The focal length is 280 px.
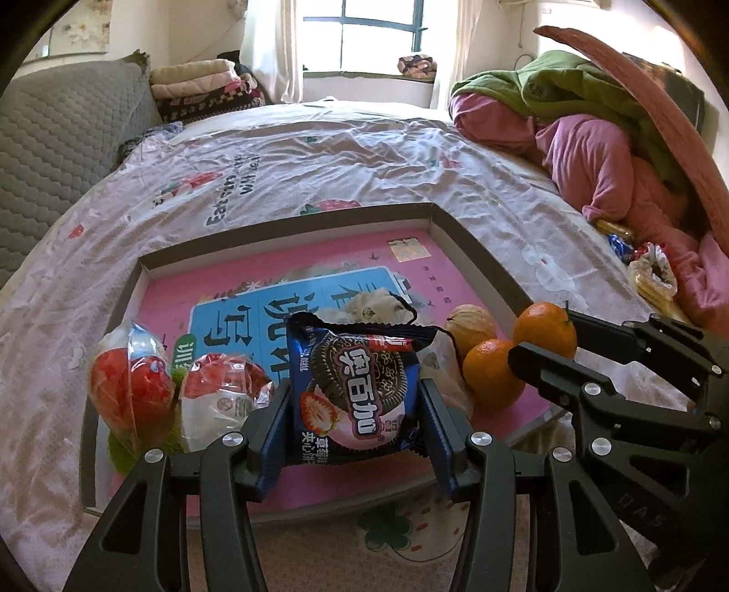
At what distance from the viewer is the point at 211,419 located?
9.7cm

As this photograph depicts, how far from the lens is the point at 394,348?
114 mm

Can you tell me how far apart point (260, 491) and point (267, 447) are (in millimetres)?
15

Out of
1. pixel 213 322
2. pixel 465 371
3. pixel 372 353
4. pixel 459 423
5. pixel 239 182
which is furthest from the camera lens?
pixel 239 182

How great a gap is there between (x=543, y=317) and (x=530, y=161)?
0.767 meters

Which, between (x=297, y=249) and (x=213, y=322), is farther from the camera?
(x=297, y=249)

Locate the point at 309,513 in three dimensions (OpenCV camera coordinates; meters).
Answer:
(-0.021, 0.083, 0.093)

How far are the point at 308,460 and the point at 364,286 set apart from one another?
6.04 inches

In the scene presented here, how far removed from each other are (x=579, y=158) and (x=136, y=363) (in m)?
0.720

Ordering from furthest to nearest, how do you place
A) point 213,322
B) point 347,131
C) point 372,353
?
point 347,131 > point 213,322 > point 372,353

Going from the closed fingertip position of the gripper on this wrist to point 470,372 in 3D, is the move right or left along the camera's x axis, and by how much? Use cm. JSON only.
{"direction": "right", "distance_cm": 5.9}

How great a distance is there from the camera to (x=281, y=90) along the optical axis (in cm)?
169.6

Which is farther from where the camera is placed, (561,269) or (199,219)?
(199,219)

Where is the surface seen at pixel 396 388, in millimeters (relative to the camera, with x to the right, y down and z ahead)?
(14, 30, 108)

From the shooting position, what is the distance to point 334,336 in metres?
0.113

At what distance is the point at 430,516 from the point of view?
0.365 ft

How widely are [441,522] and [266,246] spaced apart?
0.253 m

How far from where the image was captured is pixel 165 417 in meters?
0.113

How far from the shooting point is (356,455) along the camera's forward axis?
0.095 m

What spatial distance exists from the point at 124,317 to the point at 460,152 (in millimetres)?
634

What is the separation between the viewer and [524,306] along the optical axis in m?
0.179

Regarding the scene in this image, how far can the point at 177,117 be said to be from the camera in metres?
1.086

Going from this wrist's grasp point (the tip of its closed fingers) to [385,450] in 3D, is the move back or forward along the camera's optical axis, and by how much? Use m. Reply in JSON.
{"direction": "back", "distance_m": 0.033}

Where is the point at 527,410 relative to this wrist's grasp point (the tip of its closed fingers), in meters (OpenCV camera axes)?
(0.107, 0.028, 0.019)

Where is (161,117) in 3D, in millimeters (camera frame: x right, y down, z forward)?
(-1171, -1148, 1034)

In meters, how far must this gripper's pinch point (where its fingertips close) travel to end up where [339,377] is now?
0.029

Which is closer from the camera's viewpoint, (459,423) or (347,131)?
(459,423)
